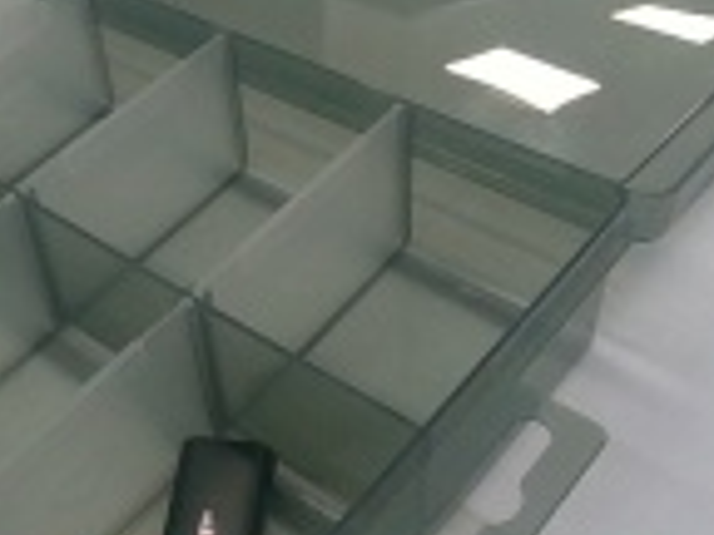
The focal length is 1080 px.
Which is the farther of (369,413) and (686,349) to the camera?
(686,349)

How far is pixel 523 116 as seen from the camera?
28.2 cm

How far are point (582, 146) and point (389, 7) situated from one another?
0.079m

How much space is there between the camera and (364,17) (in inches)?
12.42

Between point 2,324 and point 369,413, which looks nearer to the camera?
point 369,413

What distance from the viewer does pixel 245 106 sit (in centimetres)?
25.3

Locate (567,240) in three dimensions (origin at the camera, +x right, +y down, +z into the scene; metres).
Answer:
(0.039, -0.005, 0.219)

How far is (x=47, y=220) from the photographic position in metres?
0.204

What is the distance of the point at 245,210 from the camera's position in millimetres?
261

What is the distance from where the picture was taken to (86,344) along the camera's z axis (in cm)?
23.1

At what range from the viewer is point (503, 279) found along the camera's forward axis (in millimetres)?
242

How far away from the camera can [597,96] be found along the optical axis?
28.6 centimetres

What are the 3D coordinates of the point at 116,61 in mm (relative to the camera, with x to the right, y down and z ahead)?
(-63, -54, 276)

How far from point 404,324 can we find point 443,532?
0.248ft

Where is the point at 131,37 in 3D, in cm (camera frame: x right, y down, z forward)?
(-5.7, -5.8, 26.5)

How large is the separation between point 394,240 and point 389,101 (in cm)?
3.4

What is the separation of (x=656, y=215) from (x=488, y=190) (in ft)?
0.103

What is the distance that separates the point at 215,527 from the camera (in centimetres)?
19.2

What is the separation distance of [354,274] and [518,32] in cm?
10.7

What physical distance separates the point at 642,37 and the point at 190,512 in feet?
0.604
